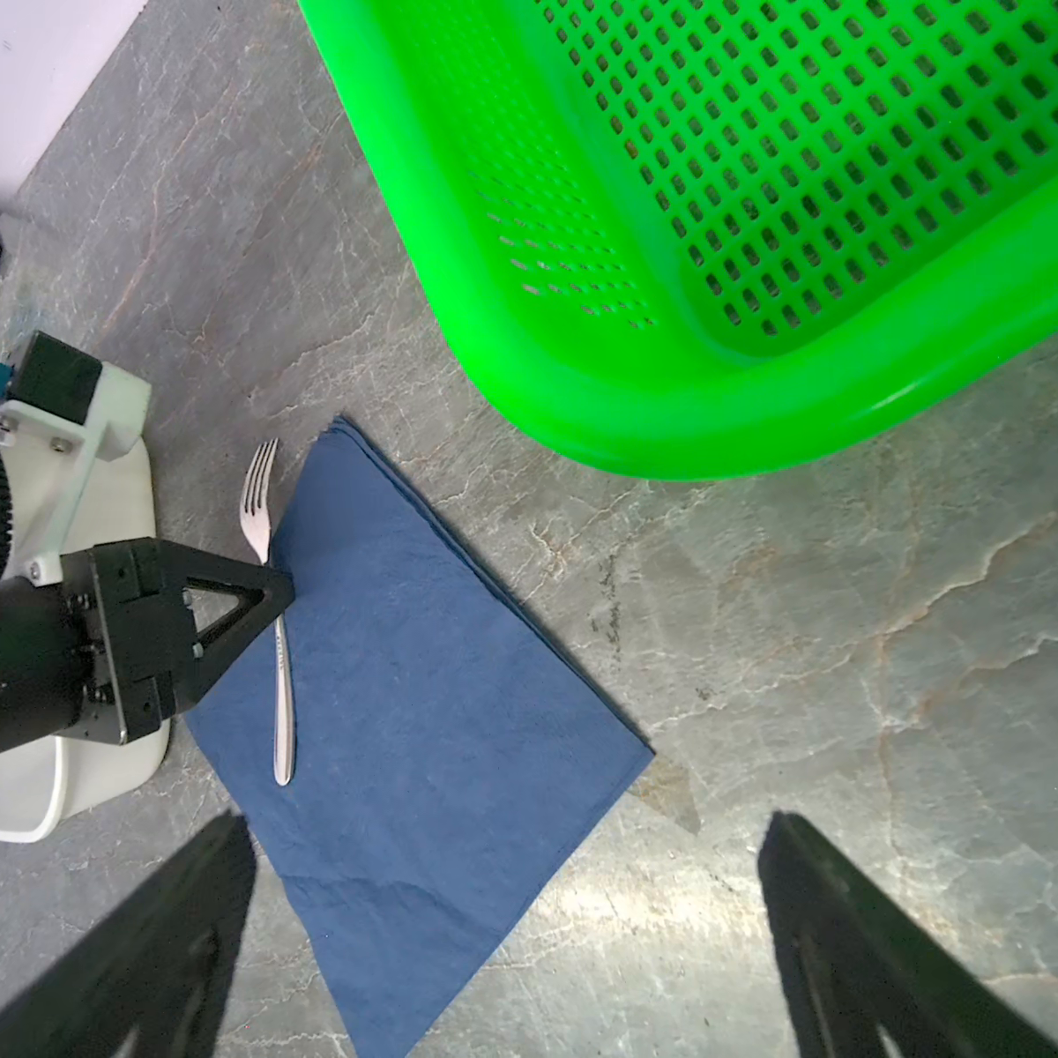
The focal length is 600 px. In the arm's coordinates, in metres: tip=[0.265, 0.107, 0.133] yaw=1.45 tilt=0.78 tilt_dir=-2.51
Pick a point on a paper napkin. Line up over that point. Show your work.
Paper napkin: pixel (428, 733)
Going straight down, the gripper lands at: (705, 695)
Offset right in the picture: about -0.115 m
Offset up in the picture: about -0.028 m
Picture right, in the arm's axes = (cos(yaw), sin(yaw)) = (cos(1.45), sin(1.45)) = (0.121, 0.993)
Picture up, in the arm's axes = (-sin(yaw), cos(yaw)) = (-0.993, 0.121)
Move = offset right * picture right + offset up * picture up = -0.115 * (0.121, 0.993) + (-0.028) * (-0.993, 0.121) = (0.014, -0.118) m
New position = tip + move = (0.265, 0.107) + (0.014, -0.118) = (0.279, -0.011) m
Length of the move = sqrt(0.014^2 + (-0.118)^2) = 0.119 m
Lined up to begin with (within 0.02 m)? 0.119 >= 0.02, so no
